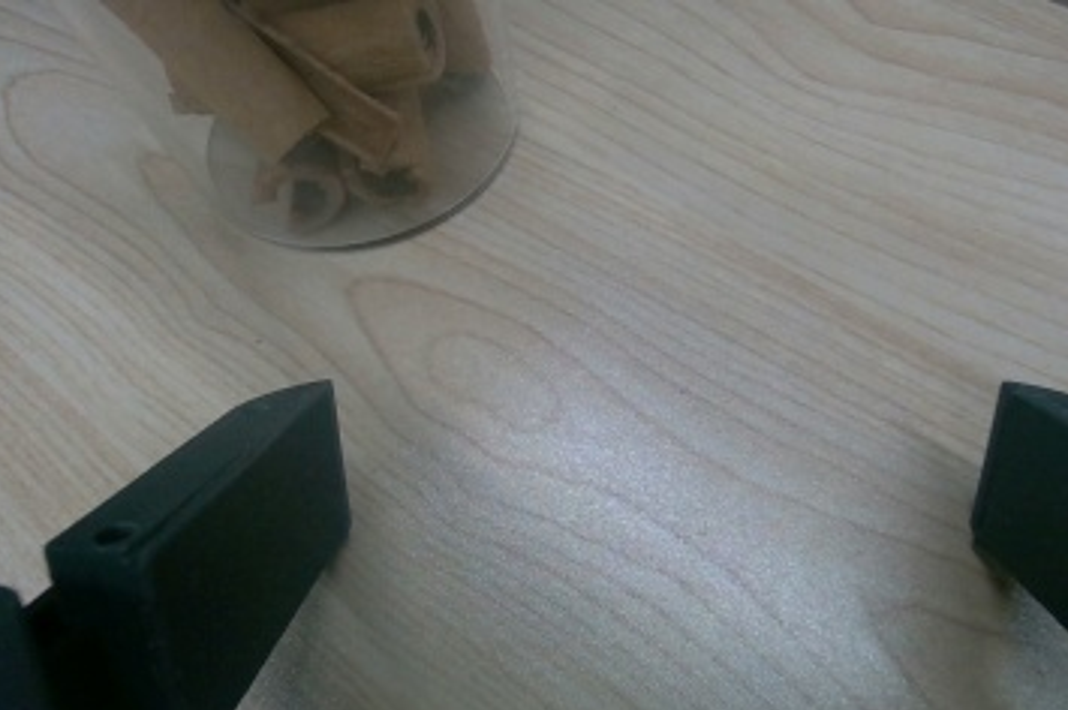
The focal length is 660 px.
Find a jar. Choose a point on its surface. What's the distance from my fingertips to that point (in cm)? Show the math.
Where the fingertips would meet: pixel (652, 398), depth ≈ 11.2 cm
Jar: pixel (329, 109), depth ≈ 9.8 cm
Ahead = object depth - fingertip depth = 9.8 - 11.2 = -1.4 cm
Right of the fingertips ≈ -5.0 cm
Down from the fingertips ≈ -4.4 cm
Distance = √(ahead² + right² + down²) = √((-1.4)² + (-5.0)² + (-4.4)²) = 6.8 cm
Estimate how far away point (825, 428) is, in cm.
10.3
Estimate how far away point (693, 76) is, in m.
0.139
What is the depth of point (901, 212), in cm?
12.2
